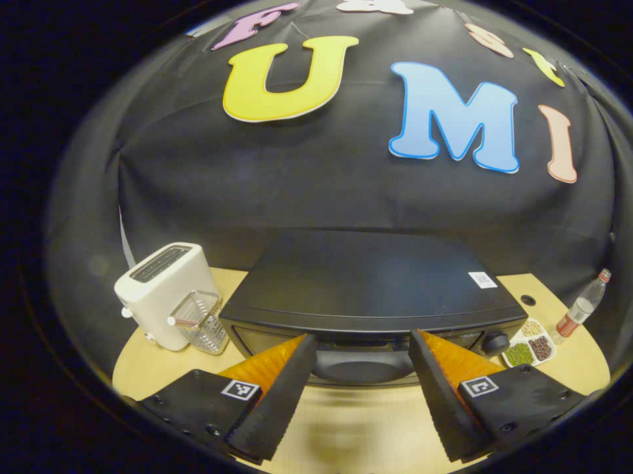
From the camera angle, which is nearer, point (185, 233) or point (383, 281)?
point (383, 281)

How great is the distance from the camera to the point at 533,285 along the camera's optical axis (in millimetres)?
356

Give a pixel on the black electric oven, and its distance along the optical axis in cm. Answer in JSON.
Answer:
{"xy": [364, 283], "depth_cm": 22.4}

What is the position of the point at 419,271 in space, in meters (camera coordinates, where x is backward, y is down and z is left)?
(-0.233, 0.049, -0.125)

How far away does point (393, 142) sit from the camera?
0.374 metres

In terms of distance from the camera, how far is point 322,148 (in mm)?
406

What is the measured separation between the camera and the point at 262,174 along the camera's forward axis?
0.449 metres

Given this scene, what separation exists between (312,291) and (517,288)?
58.3cm

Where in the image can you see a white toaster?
[163,293]

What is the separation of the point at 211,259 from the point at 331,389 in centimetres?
53.7

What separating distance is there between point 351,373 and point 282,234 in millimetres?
285

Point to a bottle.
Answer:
(582, 308)

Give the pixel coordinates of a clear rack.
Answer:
(204, 324)

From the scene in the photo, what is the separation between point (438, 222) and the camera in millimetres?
426

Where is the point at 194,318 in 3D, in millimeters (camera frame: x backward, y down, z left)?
(-345, 181, 257)

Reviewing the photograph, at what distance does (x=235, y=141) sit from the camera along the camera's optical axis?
0.423m

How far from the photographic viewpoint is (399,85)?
31.8 cm

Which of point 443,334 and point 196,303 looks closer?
point 443,334

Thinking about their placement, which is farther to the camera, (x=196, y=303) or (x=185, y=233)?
(x=185, y=233)

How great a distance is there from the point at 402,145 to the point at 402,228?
215 millimetres

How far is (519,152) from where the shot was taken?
296mm
